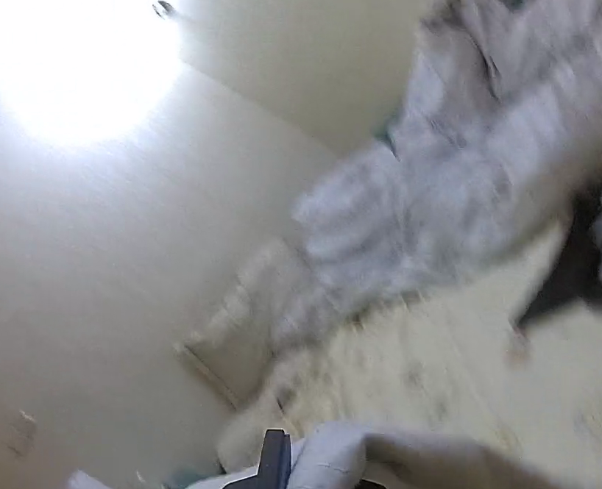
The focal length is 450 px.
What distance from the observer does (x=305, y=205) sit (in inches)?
57.29

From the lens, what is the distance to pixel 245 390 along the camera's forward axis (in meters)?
1.663

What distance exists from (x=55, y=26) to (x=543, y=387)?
225.1 centimetres

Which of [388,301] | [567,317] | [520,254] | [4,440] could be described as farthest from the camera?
[4,440]

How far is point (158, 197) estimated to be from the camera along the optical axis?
1.874 meters

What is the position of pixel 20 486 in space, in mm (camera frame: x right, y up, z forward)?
(-1173, -937, 1416)

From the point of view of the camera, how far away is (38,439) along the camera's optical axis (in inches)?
58.74

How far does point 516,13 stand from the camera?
883 millimetres

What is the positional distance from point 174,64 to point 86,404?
1.587 meters

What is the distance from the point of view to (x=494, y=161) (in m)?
0.743

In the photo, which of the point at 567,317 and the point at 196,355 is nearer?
the point at 567,317

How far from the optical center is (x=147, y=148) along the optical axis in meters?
1.918

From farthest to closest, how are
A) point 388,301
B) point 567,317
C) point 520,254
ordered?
point 388,301 > point 520,254 > point 567,317

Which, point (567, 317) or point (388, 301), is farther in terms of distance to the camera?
point (388, 301)

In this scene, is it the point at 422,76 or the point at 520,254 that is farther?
the point at 422,76

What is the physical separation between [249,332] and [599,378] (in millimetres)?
1407

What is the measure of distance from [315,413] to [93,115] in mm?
1624

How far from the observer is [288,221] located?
197.1 cm

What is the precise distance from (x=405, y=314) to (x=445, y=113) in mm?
549

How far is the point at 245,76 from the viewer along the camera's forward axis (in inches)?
77.41

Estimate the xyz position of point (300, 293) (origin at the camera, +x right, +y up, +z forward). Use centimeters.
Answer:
(-0.1, -17.9, 165.5)

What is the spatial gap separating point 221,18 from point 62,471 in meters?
1.933

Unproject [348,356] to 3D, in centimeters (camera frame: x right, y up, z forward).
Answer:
(12.6, -29.4, 117.4)
